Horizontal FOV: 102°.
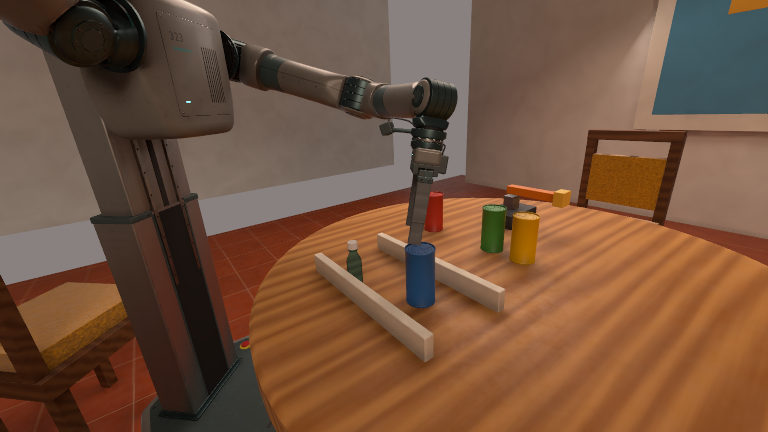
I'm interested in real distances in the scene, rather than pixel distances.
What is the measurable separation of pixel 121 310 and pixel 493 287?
130.7 centimetres

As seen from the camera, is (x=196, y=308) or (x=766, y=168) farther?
(x=766, y=168)

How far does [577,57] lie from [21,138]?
20.049 ft

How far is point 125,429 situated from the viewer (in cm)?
124.8

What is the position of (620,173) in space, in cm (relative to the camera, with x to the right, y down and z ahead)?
(125.7, -22.6, 166.3)

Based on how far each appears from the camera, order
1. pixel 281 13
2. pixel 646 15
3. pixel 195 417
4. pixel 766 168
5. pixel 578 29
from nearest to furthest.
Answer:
pixel 195 417 → pixel 766 168 → pixel 646 15 → pixel 578 29 → pixel 281 13

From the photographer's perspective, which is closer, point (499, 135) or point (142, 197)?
point (142, 197)

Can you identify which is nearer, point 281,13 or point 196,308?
point 196,308

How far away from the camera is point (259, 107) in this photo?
4846 millimetres

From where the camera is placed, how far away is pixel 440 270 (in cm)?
71.2

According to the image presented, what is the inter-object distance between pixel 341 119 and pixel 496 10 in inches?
116.35

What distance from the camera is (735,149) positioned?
2567 mm

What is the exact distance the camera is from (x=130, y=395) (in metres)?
1.402

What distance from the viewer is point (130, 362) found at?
1593mm

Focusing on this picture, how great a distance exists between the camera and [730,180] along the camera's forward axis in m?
2.630

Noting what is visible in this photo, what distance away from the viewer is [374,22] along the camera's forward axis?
566.6 centimetres

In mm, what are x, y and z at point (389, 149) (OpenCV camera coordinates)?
(115, -1389, 6537)

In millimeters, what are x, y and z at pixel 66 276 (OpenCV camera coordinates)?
(-2564, 489, 2527)

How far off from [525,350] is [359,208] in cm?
341.4

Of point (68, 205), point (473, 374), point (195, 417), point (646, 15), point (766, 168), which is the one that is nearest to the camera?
point (473, 374)

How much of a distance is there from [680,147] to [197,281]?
6.866 feet

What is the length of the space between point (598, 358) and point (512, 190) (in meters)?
0.618

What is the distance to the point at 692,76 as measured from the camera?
8.511 ft
